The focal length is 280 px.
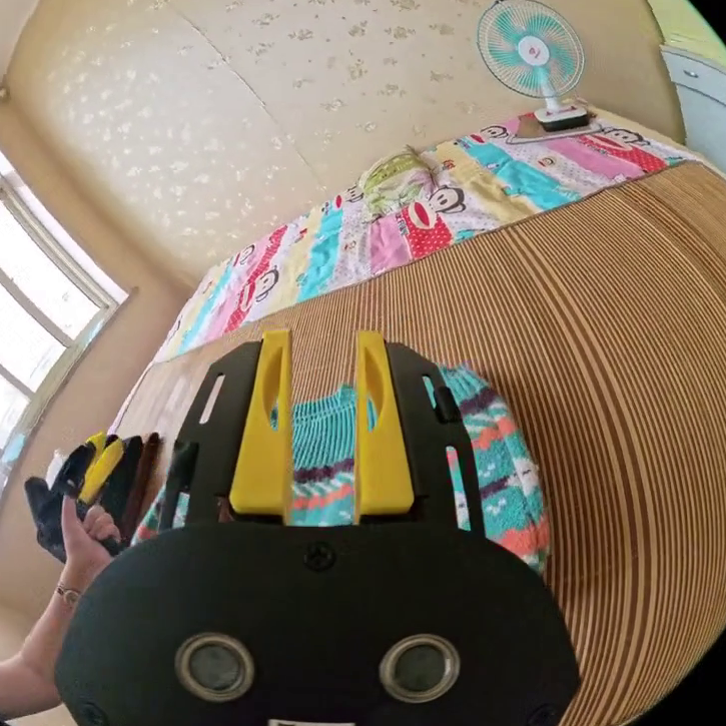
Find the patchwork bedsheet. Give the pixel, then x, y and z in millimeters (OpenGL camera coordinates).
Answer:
(438, 214), at (240, 437, -767)

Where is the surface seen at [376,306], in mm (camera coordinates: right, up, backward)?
(32, 129, -644)

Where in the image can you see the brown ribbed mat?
(669, 370)

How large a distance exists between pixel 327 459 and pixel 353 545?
421mm

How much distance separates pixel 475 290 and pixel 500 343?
142mm

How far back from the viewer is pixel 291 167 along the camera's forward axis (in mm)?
1199

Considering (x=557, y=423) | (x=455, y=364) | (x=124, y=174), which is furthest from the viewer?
(x=124, y=174)

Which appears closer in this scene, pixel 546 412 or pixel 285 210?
pixel 546 412

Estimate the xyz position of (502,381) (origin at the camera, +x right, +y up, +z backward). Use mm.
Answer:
(207, -29, -396)

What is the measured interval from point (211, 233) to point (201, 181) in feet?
1.176

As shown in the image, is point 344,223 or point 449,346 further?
point 344,223

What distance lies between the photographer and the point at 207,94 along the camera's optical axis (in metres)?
0.826

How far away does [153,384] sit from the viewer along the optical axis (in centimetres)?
101.6

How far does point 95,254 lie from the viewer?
1273 mm

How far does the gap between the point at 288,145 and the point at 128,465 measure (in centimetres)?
151.7

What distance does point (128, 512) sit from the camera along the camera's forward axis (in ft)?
1.705

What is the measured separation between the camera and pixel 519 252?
0.524 meters

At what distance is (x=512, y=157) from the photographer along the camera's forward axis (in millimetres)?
762

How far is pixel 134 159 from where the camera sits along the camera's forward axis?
1023 mm

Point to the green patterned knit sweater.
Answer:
(499, 461)
